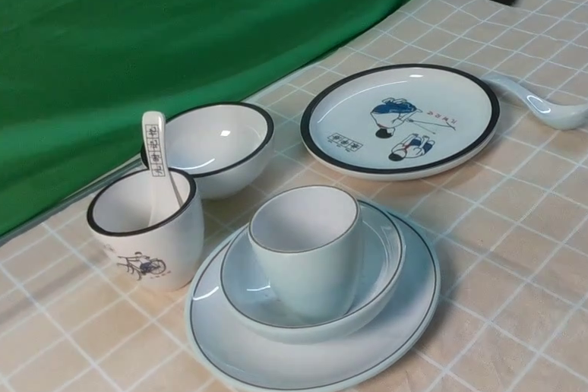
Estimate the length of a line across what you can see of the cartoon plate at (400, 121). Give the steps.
True span ≈ 18.6 cm
Opposite edges: (300, 126), (498, 118)
Span in pixels = sqrt((498 - 300)^2 + (126 - 118)^2) = 198 px
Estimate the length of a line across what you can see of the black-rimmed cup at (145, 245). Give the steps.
True span ≈ 8.8 cm
Opposite edges: (144, 169), (147, 287)
Span in pixels = sqrt((147 - 144)^2 + (287 - 169)^2) = 118 px
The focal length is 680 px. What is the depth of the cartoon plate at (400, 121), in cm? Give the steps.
Depth = focal length * true span / span in pixels = 680 * 18.6 / 198 = 63.9 cm
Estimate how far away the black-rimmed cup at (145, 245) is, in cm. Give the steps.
Depth = focal length * true span / span in pixels = 680 * 8.8 / 118 = 50.7 cm
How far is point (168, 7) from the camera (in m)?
0.66
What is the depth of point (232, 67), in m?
0.73
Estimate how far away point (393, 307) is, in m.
0.47
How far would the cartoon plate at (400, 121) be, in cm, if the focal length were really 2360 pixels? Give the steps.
Depth = focal length * true span / span in pixels = 2360 * 18.6 / 198 = 221.7 cm
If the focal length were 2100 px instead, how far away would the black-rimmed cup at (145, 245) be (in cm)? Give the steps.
Depth = focal length * true span / span in pixels = 2100 * 8.8 / 118 = 156.6 cm
